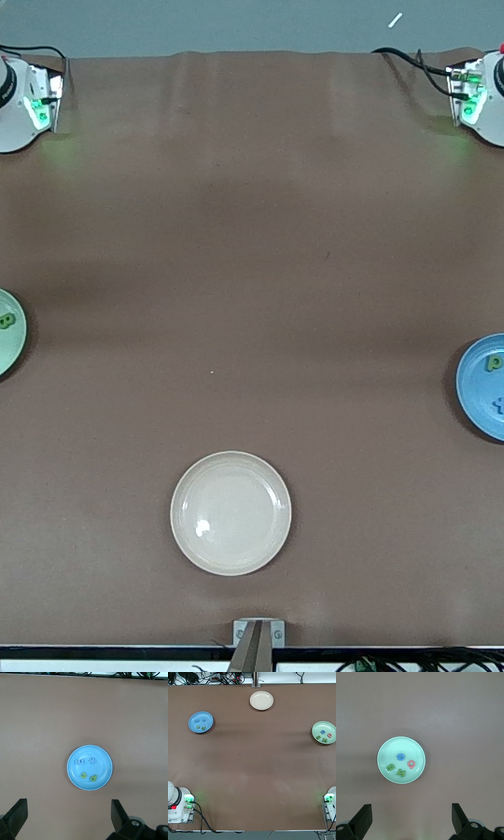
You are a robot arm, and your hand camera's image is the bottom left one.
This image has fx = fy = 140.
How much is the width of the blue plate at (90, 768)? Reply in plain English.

Looks like 201mm.

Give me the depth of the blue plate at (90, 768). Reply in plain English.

It's 646mm away.

